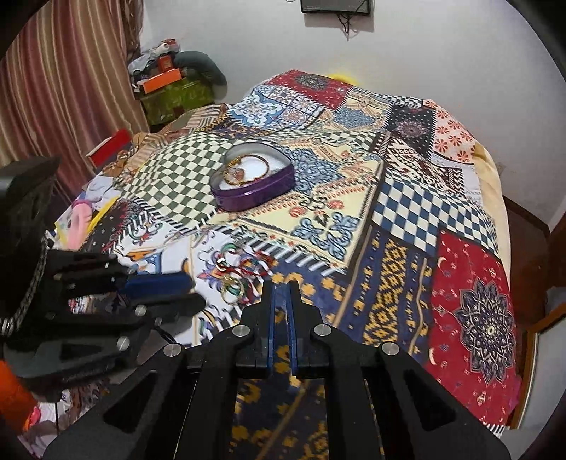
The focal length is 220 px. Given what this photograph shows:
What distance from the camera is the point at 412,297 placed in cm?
16.4

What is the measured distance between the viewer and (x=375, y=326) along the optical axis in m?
0.14

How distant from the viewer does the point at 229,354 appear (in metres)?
0.07

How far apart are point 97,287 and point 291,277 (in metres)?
0.15

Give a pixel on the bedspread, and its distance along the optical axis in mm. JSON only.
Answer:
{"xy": [407, 198], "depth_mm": 220}

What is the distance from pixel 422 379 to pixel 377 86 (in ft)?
4.82

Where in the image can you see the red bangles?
(253, 265)

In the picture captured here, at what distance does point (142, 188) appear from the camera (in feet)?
1.03

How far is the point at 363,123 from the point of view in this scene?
509mm

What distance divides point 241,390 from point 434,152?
60.3 centimetres

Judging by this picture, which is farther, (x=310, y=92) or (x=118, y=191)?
(x=118, y=191)

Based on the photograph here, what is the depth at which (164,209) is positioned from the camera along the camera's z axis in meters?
0.27

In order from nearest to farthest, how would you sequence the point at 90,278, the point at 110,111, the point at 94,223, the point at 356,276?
the point at 90,278
the point at 356,276
the point at 94,223
the point at 110,111

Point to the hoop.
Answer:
(232, 288)

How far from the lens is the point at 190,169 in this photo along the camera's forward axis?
31.8cm

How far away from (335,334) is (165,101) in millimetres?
1741

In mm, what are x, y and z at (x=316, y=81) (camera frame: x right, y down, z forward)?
(134, -508, 590)

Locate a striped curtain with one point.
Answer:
[71, 71]

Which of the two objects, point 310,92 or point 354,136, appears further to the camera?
point 310,92

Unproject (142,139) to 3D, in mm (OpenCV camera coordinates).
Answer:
(-654, -466, 858)

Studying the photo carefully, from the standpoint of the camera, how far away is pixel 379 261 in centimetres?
18.2
